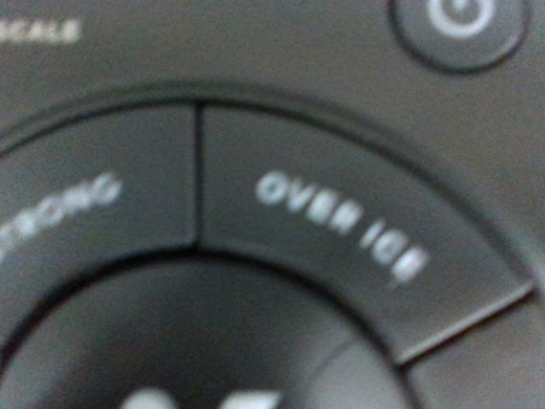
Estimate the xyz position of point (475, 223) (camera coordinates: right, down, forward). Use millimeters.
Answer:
(17, 2, 45)

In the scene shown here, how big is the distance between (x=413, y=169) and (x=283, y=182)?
0.037 ft

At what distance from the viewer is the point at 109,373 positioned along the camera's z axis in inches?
1.80

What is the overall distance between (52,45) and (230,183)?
21 mm

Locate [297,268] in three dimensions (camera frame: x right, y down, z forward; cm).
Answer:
(0.2, 0.5, 4.5)

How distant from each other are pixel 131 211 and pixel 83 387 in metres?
0.01

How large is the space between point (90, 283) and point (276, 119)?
0.071 feet

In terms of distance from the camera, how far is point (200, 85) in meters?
0.05

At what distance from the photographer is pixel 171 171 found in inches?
1.83

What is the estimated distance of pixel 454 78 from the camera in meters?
0.05

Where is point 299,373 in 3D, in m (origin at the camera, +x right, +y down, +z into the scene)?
(0.002, 0.014, 0.045)

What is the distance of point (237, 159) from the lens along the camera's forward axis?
4.6cm

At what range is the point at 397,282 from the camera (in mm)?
45

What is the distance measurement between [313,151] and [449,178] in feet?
0.04

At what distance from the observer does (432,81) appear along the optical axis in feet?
0.15

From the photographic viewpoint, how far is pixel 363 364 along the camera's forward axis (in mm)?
45

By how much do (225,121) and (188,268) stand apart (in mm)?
13

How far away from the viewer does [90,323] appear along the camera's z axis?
46mm
